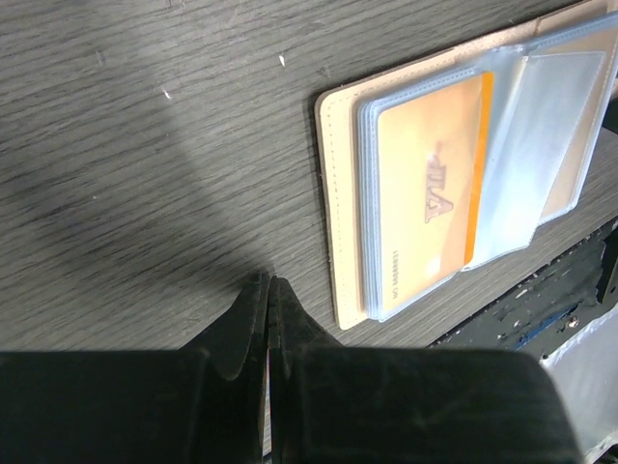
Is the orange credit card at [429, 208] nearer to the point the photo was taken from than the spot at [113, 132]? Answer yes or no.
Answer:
no
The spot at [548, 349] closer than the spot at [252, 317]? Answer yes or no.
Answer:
no
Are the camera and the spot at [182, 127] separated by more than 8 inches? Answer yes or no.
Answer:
no
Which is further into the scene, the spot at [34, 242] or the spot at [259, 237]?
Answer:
the spot at [259, 237]
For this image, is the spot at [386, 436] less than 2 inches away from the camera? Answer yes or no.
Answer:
yes
